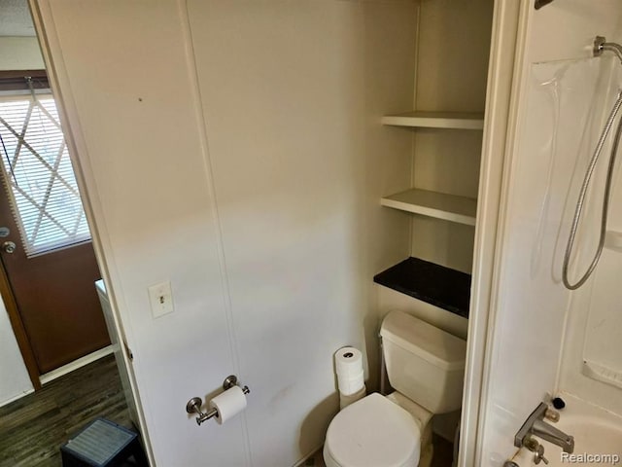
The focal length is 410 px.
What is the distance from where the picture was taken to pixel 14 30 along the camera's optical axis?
2.28 m

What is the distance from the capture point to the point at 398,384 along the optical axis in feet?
6.21

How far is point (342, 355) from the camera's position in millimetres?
1885

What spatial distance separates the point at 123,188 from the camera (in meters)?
1.11

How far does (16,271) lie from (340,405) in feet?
6.97

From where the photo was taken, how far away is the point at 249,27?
1253mm

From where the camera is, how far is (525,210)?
115 centimetres

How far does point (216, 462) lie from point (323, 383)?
571 mm

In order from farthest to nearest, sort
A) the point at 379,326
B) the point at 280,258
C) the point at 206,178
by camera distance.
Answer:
the point at 379,326 → the point at 280,258 → the point at 206,178

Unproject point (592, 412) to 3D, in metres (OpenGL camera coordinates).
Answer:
(1.18, -0.75, -1.73)

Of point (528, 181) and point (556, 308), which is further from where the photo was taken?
point (556, 308)

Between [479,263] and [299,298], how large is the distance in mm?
748

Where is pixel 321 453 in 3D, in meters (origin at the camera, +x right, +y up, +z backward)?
(0.05, -1.10, -2.05)

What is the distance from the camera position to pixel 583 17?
1095 mm

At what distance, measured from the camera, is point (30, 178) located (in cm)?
258

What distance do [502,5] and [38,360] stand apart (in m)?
3.16

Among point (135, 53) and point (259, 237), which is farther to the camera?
point (259, 237)

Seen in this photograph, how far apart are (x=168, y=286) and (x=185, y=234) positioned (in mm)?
167

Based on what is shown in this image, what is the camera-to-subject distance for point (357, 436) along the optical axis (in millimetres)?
1640

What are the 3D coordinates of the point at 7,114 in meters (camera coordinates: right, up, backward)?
(-1.82, 0.71, -2.46)

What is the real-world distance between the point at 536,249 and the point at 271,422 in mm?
1242

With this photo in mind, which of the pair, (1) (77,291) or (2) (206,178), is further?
(1) (77,291)

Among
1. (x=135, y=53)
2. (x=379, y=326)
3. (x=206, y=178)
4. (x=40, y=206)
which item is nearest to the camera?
(x=135, y=53)
